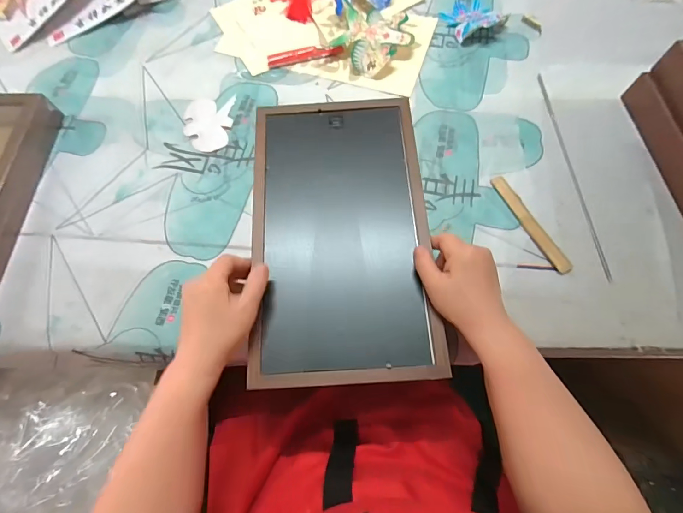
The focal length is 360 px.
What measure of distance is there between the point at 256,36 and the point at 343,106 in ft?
0.809

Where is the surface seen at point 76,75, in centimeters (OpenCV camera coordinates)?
(-42.0, -28.6, 56.8)

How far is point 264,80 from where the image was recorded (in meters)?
0.557

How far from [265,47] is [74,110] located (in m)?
0.307

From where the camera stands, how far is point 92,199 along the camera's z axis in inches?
19.08

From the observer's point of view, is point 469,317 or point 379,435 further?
point 379,435

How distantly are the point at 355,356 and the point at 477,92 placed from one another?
43.4cm

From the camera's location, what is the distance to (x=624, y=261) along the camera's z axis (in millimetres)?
425

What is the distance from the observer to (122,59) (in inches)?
22.72

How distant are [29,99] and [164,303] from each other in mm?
352

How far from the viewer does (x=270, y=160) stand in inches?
17.67

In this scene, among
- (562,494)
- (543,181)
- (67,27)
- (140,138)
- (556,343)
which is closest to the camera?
(562,494)

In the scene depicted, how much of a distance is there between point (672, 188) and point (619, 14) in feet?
1.134

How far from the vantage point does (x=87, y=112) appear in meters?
0.538

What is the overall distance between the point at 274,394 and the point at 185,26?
614 millimetres

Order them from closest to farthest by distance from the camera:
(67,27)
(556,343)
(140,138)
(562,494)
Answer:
(562,494)
(556,343)
(140,138)
(67,27)

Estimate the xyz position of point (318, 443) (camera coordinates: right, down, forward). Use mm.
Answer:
(-31, 256, 493)

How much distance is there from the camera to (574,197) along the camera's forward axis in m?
0.462

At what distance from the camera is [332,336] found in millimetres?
365

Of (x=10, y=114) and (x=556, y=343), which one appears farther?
(x=10, y=114)

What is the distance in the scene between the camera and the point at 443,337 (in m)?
0.363

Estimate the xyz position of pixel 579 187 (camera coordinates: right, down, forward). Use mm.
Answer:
(312, -90, 469)

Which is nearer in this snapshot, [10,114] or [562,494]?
[562,494]
